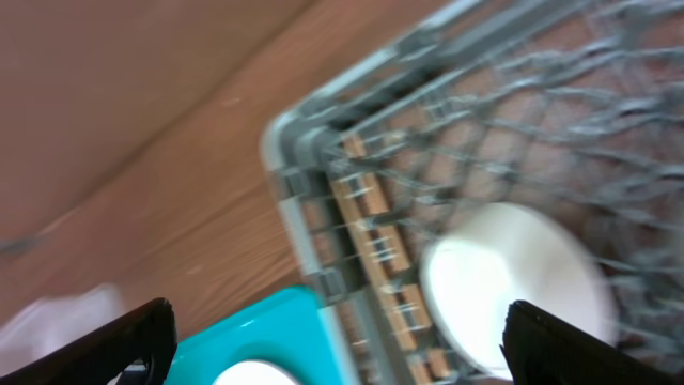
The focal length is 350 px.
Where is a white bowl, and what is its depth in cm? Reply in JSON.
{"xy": [509, 258], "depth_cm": 19.7}
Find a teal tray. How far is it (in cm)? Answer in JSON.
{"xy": [274, 333], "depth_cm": 43.1}
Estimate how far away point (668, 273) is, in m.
0.24
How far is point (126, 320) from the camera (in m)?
0.08
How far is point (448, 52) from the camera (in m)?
0.27
